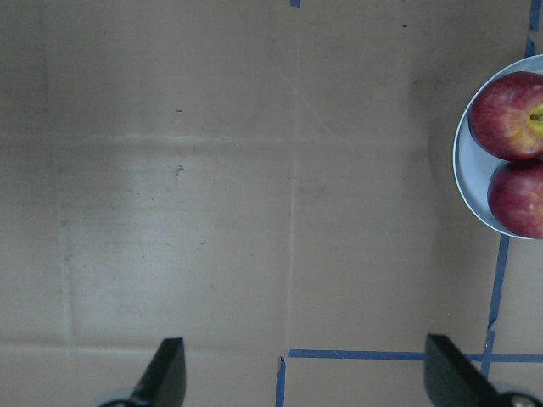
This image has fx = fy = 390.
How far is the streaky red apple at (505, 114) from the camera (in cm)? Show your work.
Real span ≈ 7.3 cm
Opposite edges: (505, 75), (505, 159)
Span in pixels = 159 - 75 = 84 px
Depth = focal length * real span / span in pixels = 390 * 7.3 / 84 = 33.9 cm
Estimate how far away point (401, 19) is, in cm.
37.8
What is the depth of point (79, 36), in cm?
38.1
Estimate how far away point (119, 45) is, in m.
0.383
